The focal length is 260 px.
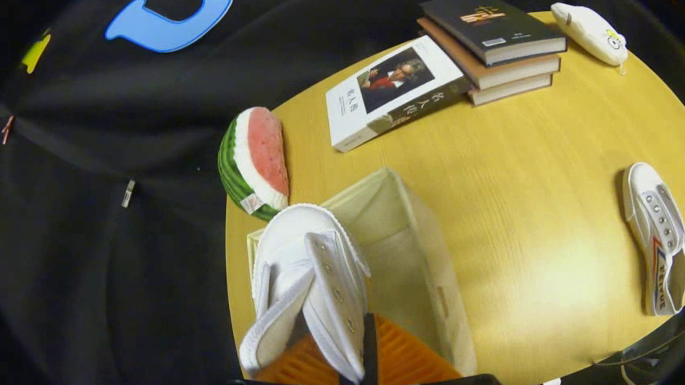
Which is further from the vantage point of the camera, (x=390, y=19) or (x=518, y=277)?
(x=390, y=19)

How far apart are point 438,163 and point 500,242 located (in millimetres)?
171

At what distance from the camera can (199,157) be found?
80.8 cm

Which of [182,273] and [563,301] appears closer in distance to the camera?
[563,301]

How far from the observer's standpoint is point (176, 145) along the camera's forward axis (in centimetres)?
72.4

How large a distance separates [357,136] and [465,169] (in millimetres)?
198

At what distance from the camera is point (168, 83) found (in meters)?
0.548

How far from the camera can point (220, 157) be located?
0.500 meters

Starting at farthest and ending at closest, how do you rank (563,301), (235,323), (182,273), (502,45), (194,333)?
(182,273) → (194,333) → (235,323) → (502,45) → (563,301)

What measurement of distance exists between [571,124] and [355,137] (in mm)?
380

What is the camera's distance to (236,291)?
1.841 ft

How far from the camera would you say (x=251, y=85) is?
66.2cm

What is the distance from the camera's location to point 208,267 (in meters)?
0.808

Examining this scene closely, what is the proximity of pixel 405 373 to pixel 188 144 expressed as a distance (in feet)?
2.944

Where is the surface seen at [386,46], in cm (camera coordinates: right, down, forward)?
(11.5, -48.6, 63.9)

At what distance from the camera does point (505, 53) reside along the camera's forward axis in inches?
10.95

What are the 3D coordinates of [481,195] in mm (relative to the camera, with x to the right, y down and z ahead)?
(200, 2, 343)

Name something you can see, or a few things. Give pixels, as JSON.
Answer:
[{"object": "open box", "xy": [437, 290]}, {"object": "white shoe", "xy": [310, 274]}]
